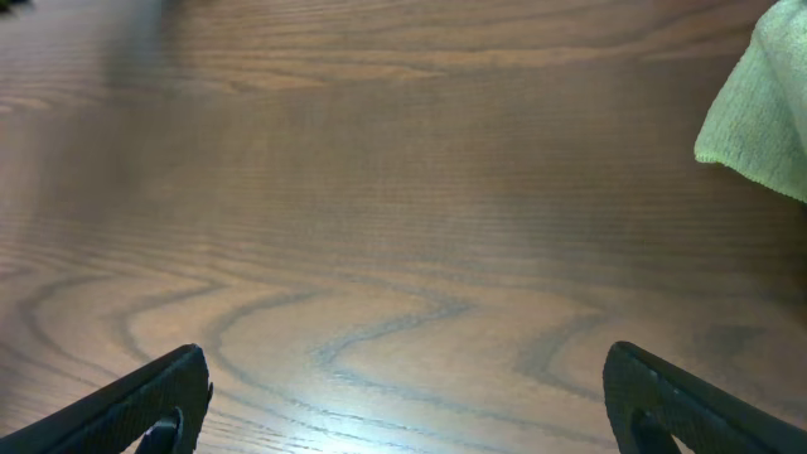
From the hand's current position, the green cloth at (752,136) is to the right.
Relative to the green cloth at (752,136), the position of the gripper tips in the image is lower.
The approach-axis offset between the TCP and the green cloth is 168mm.
